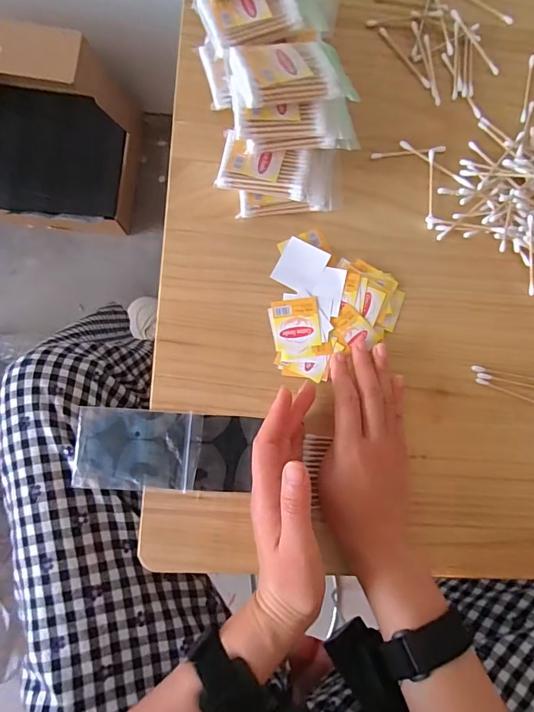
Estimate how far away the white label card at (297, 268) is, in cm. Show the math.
Edges: (312, 245), (290, 289)
Actual size ~ 4.3 cm
Apparent size = sqrt((312 - 290)**2 + (289 - 245)**2) = 49 px
Focal length ~ 410 px
Depth = focal length * actual size / apparent size = 410 * 4.3 / 49 = 36.0 cm
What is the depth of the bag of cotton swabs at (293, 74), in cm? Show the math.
Edges: (230, 83), (346, 74)
Actual size ~ 8.7 cm
Apparent size = sqrt((346 - 230)**2 + (83 - 74)**2) = 116 px
Depth = focal length * actual size / apparent size = 410 * 8.7 / 116 = 30.7 cm
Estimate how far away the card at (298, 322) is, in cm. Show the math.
Edges: (290, 300), (299, 354)
Actual size ~ 4.8 cm
Apparent size = sqrt((299 - 290)**2 + (354 - 300)**2) = 55 px
Depth = focal length * actual size / apparent size = 410 * 4.8 / 55 = 35.8 cm
